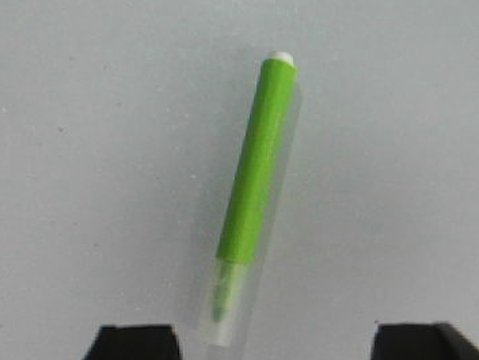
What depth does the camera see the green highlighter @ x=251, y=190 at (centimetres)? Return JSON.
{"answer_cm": 29.0}

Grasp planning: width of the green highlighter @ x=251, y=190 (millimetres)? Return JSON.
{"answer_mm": 17}

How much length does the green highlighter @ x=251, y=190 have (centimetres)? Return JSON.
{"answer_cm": 13.4}

